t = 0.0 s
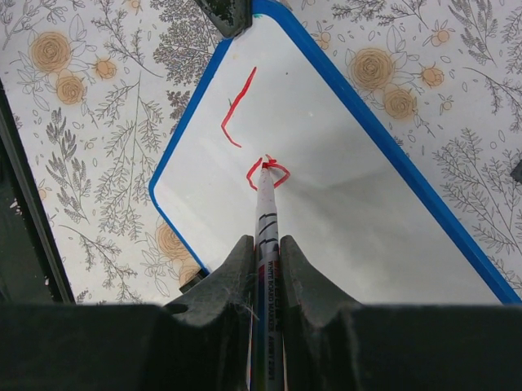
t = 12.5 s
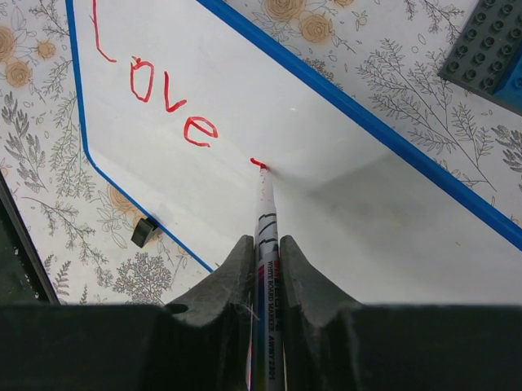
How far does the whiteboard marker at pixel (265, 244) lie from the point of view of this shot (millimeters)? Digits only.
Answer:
141
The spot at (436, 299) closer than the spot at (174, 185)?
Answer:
yes
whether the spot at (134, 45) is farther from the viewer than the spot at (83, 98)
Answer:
no
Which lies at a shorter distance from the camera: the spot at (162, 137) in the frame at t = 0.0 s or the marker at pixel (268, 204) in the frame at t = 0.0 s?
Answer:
marker at pixel (268, 204) in the frame at t = 0.0 s
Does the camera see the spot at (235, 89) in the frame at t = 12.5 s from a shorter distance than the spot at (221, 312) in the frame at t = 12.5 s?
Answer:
no
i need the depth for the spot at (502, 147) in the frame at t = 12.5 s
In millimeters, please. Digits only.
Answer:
304
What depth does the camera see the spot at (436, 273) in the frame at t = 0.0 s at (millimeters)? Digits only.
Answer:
153
